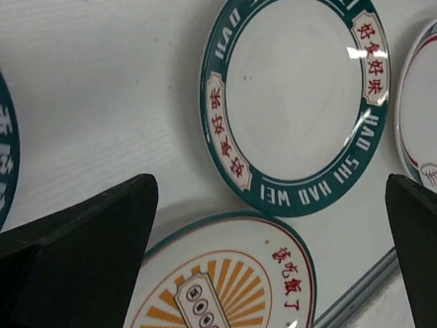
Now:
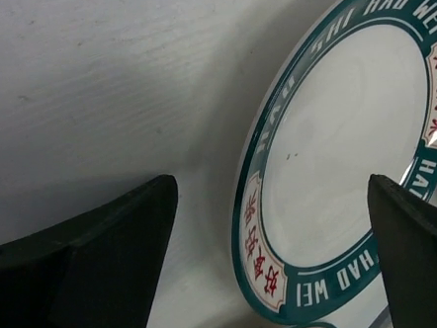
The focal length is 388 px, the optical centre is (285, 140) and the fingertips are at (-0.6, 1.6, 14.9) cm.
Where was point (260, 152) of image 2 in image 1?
[218, 58]
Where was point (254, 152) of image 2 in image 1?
[212, 53]
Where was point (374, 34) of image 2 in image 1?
[301, 2]
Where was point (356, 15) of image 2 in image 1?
out of view
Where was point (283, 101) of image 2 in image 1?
[234, 28]
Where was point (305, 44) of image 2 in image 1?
out of view
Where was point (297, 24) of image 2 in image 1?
out of view
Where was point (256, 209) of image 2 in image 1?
[221, 104]
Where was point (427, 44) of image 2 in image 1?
[348, 19]
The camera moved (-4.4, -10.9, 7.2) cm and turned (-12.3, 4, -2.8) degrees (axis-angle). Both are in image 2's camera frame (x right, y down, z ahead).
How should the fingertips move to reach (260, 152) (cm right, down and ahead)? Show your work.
Same point in image 1: (218, 58)
Lens distortion: small
Without the rotation = (218, 58) rotated by (12.3, -4, 2.8) degrees = (190, -41)
Disparity in y = -41 - 152 = -193 px
Pixels from centre = -41 - 140 = -181 px
Depth = (focal length · move down - pixels from centre · move ahead) / disparity = (388 · (-10.9) - (-181) · 7.2) / (-193) = (-4229.2 - (-1303.2)) / (-193) = -2926 / (-193) = 15.2 cm
Right of the camera = (x - centre x) · depth / focal length = (260 - 285) · 15.2 / 388 = -1.0 cm
Down from the camera = (y - centre y) · depth / focal length = (152 - 140) · 15.2 / 388 = 0.5 cm
Offset = (right, down, depth) - fingertips = (-1.0, 0.5, 15.2) - (-0.6, 1.6, 14.9) = (-0.4, -1.1, 0.3) cm
Would closing now pinch that exact spot? maybe
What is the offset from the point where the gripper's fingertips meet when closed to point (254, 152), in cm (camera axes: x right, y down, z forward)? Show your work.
Same point in image 1: (212, 53)
Lens distortion: small
Without the rotation = (212, 53) rotated by (12.3, -4, 2.8) degrees = (184, -47)
Disparity in y = -47 - 152 = -199 px
Pixels from centre = -47 - 140 = -187 px
Depth = (focal length · move down - pixels from centre · move ahead) / disparity = (388 · (-10.9) - (-187) · 7.2) / (-199) = (-4229.2 - (-1346.4)) / (-199) = -2882.8 / (-199) = 14.5 cm
Right of the camera = (x - centre x) · depth / focal length = (254 - 285) · 14.5 / 388 = -1.2 cm
Down from the camera = (y - centre y) · depth / focal length = (152 - 140) · 14.5 / 388 = 0.4 cm
Offset = (right, down, depth) - fingertips = (-1.2, 0.4, 14.5) - (-0.6, 1.6, 14.9) = (-0.6, -1.2, -0.4) cm
Would closing now pinch that exact spot? maybe
